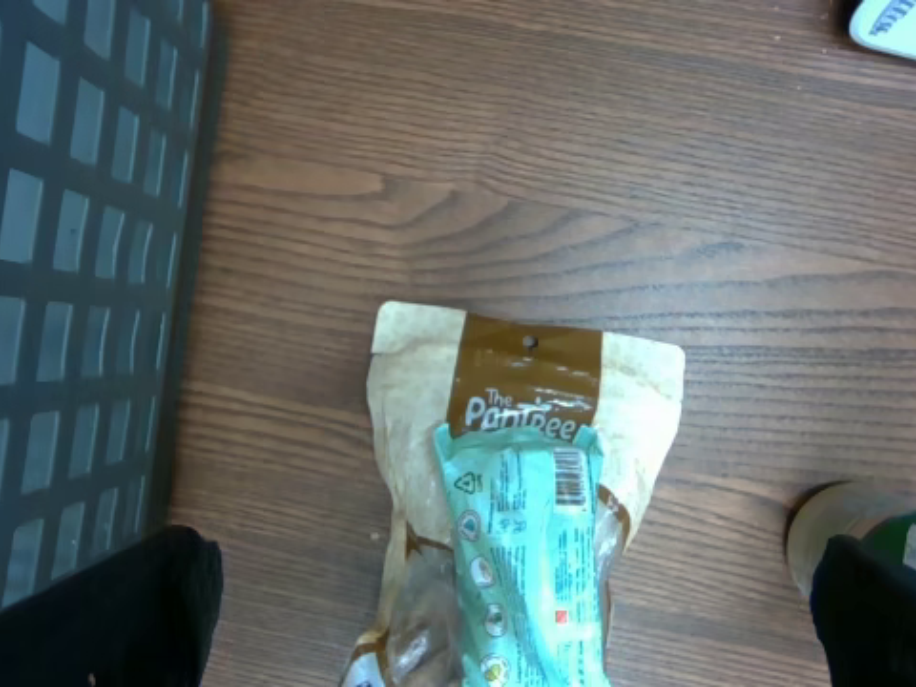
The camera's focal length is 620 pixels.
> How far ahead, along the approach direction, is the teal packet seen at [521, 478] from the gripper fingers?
14.3 centimetres in the pointing direction.
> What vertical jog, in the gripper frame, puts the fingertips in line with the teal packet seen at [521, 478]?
It's 9.6 centimetres down in the gripper's frame.
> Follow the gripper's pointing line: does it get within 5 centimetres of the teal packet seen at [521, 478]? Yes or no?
no
